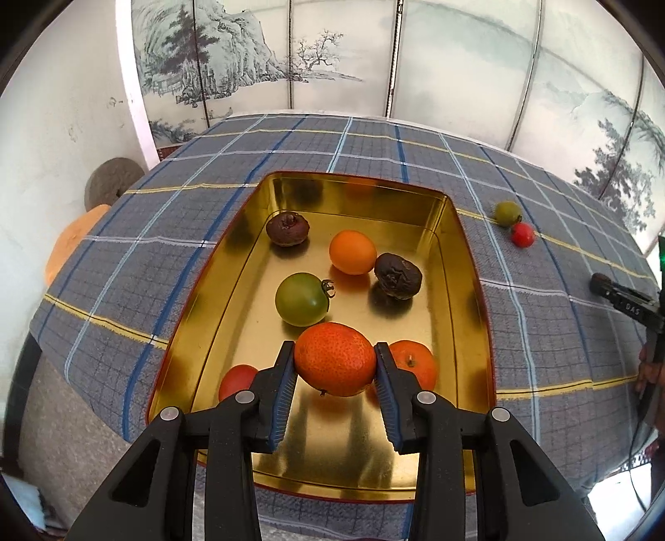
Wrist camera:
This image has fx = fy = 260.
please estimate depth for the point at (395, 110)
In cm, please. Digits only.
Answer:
75.0
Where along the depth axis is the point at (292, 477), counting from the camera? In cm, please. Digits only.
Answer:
11.7
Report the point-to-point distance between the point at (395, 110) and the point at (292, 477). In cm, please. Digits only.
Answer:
99.9
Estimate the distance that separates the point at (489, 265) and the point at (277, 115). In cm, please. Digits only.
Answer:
55.0
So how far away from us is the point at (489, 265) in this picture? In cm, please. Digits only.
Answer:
22.6
